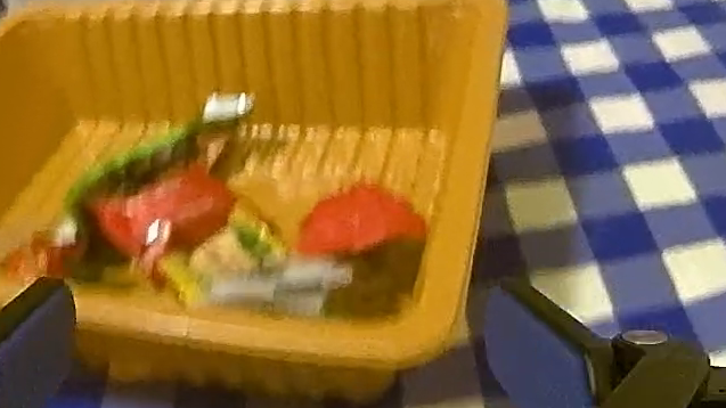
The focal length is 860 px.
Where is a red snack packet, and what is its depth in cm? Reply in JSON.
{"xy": [353, 219], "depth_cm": 31.1}
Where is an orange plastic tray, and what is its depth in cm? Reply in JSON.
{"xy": [367, 86], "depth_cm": 41.0}
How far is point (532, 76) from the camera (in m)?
0.43
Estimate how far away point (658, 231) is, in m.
0.32
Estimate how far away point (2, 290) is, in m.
0.27
